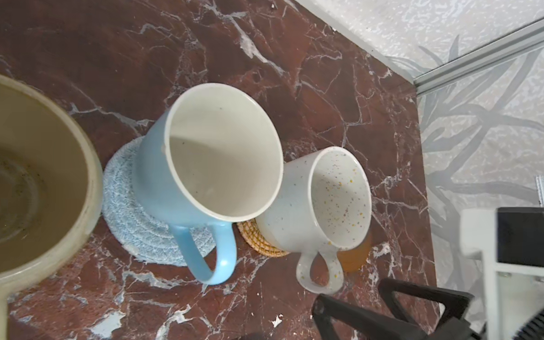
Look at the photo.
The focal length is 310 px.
For the spot at (538,302) versus the rattan coaster at (260,243), closer to the camera is the spot at (538,302).
The depth offset of the spot at (389,200) relative to the spot at (323,236) is 257 millimetres.
The distance from the camera to the spot at (145,197) is 236 millimetres.
The spot at (380,233) appears at a camera distance of 474 millimetres.
From the rattan coaster at (260,243) to the spot at (145,197) it is 132 millimetres.
The spot at (389,200) and the spot at (538,302) are 369 millimetres apart.
Looking through the camera, the spot at (23,2) is about 258 millimetres away.
